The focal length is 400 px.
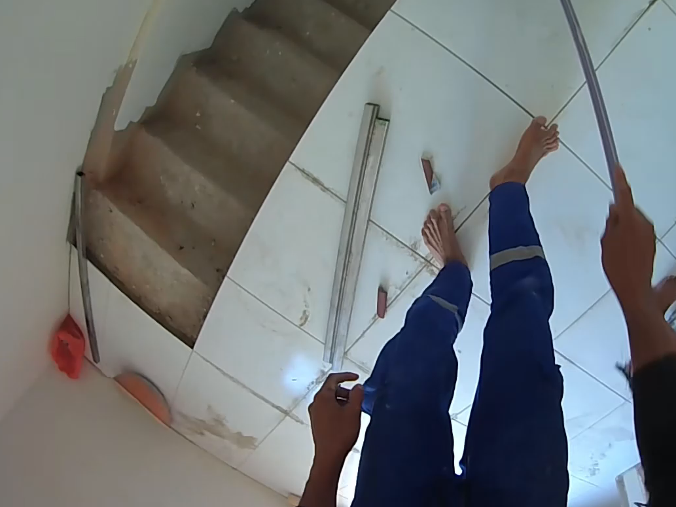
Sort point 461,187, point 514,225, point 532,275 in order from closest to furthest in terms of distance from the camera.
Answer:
point 532,275 → point 514,225 → point 461,187

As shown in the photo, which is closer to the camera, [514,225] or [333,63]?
[514,225]

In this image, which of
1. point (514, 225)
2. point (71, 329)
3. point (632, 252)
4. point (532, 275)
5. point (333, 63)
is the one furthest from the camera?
point (71, 329)

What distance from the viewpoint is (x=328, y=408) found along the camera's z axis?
539mm

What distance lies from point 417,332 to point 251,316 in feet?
2.998

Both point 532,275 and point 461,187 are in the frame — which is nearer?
point 532,275

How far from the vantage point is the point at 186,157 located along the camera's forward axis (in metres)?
1.674

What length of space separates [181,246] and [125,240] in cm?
29.3

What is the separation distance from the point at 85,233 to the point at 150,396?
40.91 inches

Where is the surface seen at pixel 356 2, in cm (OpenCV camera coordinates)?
(4.0, -126.2, 175.6)

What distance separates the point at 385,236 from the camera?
1.155 m

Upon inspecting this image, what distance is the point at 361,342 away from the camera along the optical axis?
139.0cm

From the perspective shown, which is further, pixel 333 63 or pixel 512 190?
pixel 333 63

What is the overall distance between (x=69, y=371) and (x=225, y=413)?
110.2 cm

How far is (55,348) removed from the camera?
1968 millimetres

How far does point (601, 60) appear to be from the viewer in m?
0.754

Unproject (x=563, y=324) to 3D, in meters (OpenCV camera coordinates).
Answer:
(0.711, 0.238, 1.134)

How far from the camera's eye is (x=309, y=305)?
4.494ft

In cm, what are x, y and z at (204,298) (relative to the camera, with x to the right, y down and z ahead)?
(-56.9, 18.8, 163.2)

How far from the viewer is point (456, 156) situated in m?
0.995

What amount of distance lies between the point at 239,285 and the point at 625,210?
49.02 inches

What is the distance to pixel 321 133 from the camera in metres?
1.074

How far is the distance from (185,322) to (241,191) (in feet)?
2.102
